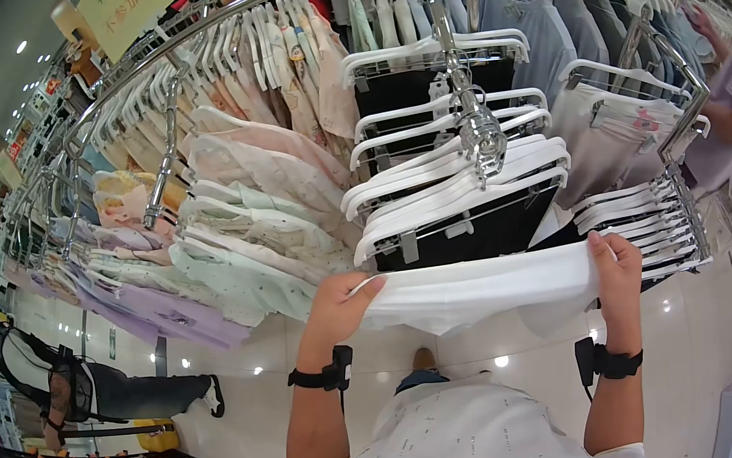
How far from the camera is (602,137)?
0.399 m

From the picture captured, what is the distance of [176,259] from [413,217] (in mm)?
522

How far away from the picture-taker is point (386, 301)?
0.376 meters

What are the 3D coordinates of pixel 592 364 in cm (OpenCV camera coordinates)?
(30.7, 19.2, 28.9)

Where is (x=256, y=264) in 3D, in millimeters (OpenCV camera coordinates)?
(-197, 65, 508)

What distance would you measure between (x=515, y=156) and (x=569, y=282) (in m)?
0.194

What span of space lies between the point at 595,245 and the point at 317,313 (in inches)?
14.20

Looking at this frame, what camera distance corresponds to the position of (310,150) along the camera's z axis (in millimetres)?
644

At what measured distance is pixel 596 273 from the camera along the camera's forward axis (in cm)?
28.2

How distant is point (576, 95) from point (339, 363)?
0.647m

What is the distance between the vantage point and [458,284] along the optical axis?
35.9 centimetres

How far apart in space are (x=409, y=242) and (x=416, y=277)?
0.177 ft

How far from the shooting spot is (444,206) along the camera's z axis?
1.218 ft

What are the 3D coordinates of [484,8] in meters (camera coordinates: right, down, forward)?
(0.340, -0.657, 0.655)

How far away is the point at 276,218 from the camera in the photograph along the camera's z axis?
0.542 m

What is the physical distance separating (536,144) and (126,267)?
96.5 centimetres

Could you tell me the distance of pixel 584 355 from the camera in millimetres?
301

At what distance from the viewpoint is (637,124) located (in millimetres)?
410
